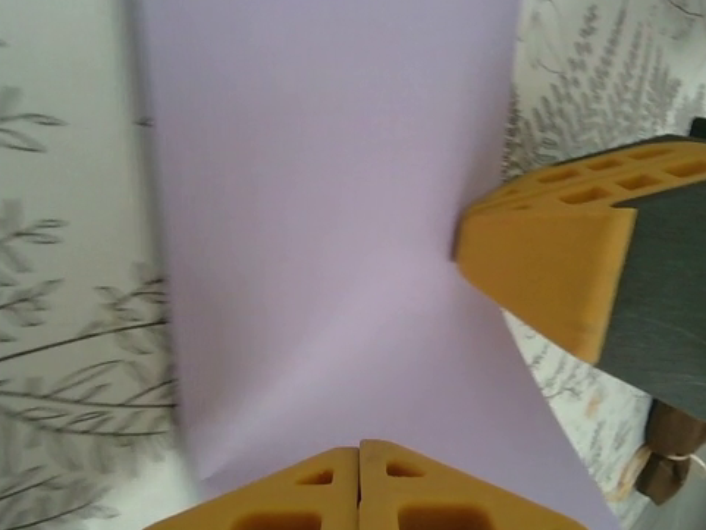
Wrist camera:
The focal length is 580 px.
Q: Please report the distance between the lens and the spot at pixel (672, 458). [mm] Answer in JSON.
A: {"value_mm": 421}
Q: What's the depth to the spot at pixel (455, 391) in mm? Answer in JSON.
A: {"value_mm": 163}
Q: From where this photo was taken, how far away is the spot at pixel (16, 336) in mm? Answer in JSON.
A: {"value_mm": 73}
